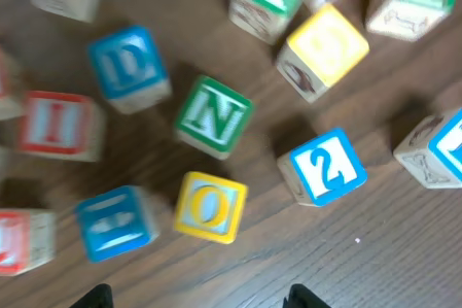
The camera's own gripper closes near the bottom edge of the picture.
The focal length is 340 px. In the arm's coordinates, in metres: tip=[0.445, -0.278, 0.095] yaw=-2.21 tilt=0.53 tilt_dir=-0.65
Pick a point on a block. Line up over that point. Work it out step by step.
Block: pixel (125, 56)
Where the gripper would land: (193, 257)
Gap right in the picture ≈ -0.035 m
Gap up in the picture ≈ 0.102 m
Picture right, in the arm's axes = (cos(yaw), sin(yaw)) = (cos(-2.21), sin(-2.21)) = (-0.597, -0.803)
Picture up, in the arm's axes = (-sin(yaw), cos(yaw)) = (0.803, -0.597)
Move = gap right × picture right + gap up × picture up = -0.035 × (-0.597, -0.803) + 0.102 × (0.803, -0.597) = (0.103, -0.033) m
Goal = tip + move = (0.445, -0.278) + (0.103, -0.033) = (0.548, -0.311) m
Distance to move = √(0.103² + (-0.033)²) = 0.108 m
Lined up already (within 0.02 m)? 0.108 ≥ 0.02, so no
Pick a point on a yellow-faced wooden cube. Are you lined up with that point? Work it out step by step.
Yellow-faced wooden cube: pixel (325, 47)
Where the gripper would land: (193, 257)
Gap right in the picture ≈ 0.064 m
Gap up in the picture ≈ 0.107 m
Picture right, in the arm's axes = (cos(yaw), sin(yaw)) = (cos(-2.21), sin(-2.21)) = (-0.597, -0.803)
Picture up, in the arm's axes = (-sin(yaw), cos(yaw)) = (0.803, -0.597)
Move = gap right × picture right + gap up × picture up = 0.064 × (-0.597, -0.803) + 0.107 × (0.803, -0.597) = (0.048, -0.115) m
Goal = tip + move = (0.445, -0.278) + (0.048, -0.115) = (0.493, -0.393) m
Distance to move = √(0.048² + (-0.115)²) = 0.125 m
Lined up (within 0.02 m)? 0.125 ≥ 0.02, so no
